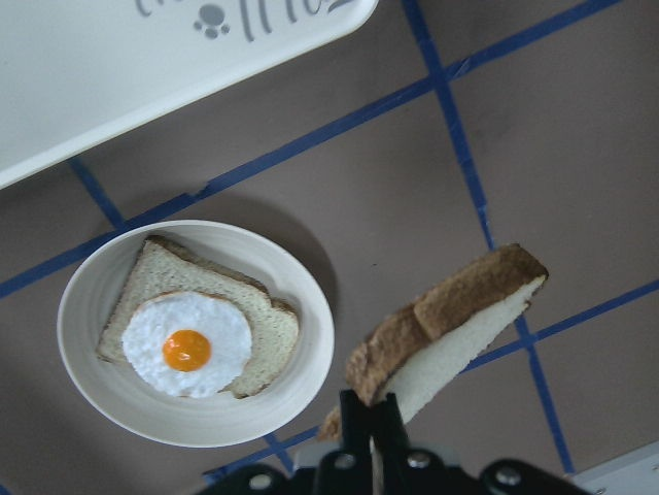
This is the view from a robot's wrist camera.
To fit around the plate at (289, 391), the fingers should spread 197 mm.
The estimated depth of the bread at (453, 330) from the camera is 146 mm.
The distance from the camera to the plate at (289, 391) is 395 mm.
